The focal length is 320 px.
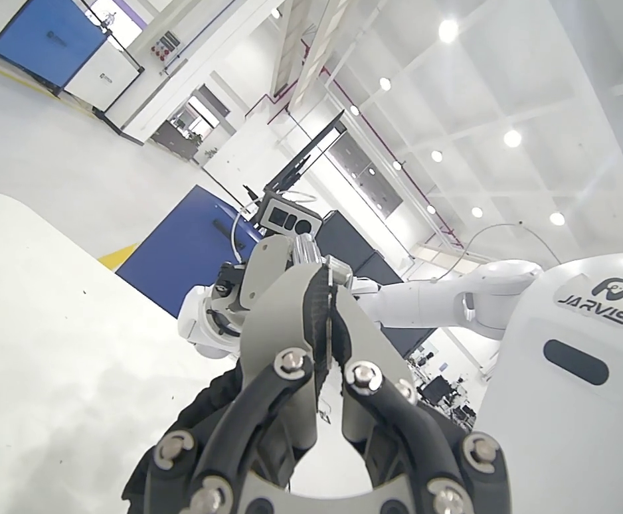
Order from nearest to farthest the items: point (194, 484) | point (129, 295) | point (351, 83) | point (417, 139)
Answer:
1. point (194, 484)
2. point (129, 295)
3. point (417, 139)
4. point (351, 83)

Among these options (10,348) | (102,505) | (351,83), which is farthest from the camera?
(351,83)

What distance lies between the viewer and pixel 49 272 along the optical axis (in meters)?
0.52

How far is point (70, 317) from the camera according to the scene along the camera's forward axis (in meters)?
0.47

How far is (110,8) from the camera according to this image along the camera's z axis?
493.2cm

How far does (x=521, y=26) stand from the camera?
3131 millimetres

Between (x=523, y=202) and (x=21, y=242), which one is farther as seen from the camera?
(x=523, y=202)

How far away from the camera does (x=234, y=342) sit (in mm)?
353

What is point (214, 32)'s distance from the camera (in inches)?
179.17

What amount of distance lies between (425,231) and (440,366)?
10.177 ft

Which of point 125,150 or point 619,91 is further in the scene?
point 125,150

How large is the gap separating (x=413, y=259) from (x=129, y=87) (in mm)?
5917

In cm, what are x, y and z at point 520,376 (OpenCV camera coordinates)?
(23.6, 13.3, 32.8)

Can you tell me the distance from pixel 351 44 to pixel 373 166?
226.3 cm

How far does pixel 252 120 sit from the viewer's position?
6.87 meters

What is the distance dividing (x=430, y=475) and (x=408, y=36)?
5671mm

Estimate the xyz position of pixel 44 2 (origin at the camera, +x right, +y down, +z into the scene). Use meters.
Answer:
(-2.632, -2.509, 3.184)

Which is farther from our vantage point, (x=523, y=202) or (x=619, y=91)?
(x=523, y=202)

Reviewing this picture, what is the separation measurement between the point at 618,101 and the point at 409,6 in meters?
2.78

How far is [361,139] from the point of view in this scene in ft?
23.02

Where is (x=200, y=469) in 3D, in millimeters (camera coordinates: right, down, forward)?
(-24, 45, 64)

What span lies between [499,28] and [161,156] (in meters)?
5.39

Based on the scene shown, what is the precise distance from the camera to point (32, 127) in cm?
283.1
